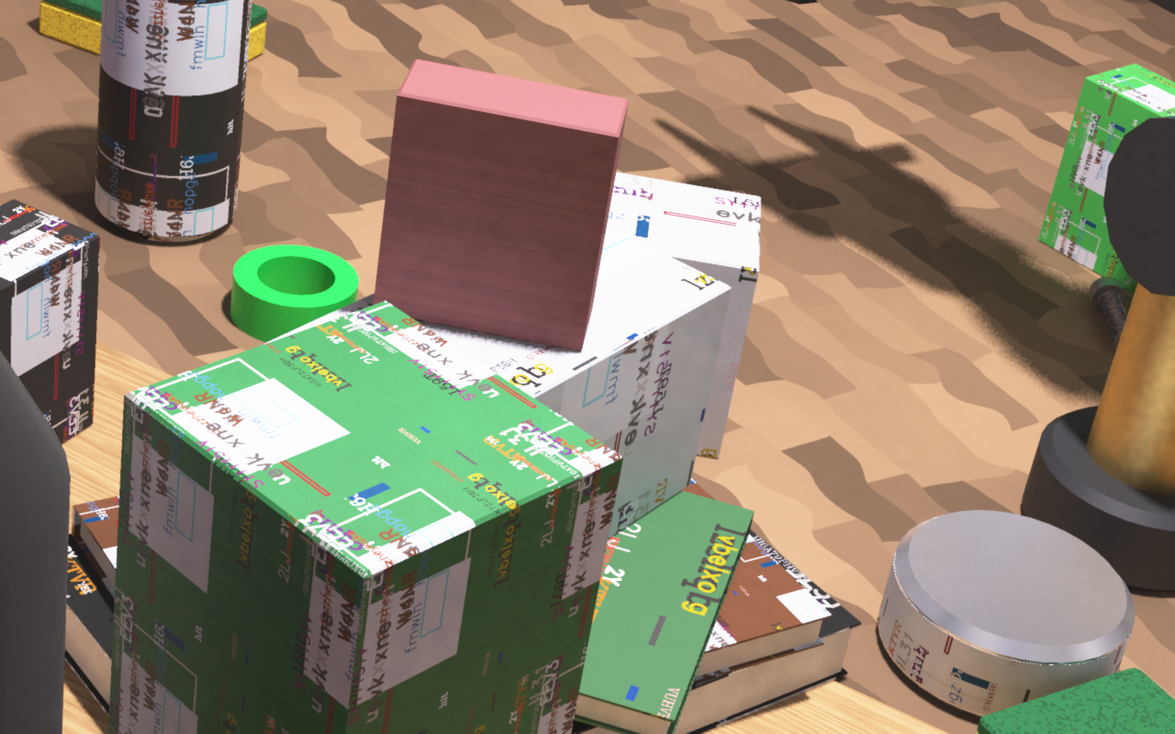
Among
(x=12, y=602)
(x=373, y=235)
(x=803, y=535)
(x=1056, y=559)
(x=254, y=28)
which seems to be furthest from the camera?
(x=254, y=28)

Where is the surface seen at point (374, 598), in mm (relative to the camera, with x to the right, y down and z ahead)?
(-41, 45, 425)

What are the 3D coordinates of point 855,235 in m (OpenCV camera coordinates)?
(0.128, -0.063, 1.048)

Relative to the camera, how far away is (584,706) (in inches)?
25.94

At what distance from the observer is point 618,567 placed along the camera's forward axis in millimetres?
711

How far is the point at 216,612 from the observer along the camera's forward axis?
1.510 ft

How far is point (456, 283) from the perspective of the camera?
0.659 m

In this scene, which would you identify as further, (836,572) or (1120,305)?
(1120,305)

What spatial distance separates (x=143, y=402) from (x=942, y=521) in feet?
1.305

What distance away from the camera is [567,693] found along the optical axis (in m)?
0.498

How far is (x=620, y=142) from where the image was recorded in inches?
25.45

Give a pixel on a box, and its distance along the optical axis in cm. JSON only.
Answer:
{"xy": [497, 203], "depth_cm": 64.3}

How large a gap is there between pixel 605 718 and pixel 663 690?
0.019 m

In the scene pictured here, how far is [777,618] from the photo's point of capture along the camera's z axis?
0.719 metres

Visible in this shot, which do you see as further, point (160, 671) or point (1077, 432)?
point (1077, 432)

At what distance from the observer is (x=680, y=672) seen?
670mm

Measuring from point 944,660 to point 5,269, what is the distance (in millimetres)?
344

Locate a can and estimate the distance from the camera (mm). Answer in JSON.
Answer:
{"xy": [1001, 610], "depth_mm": 745}

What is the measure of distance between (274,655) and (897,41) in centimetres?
88.9
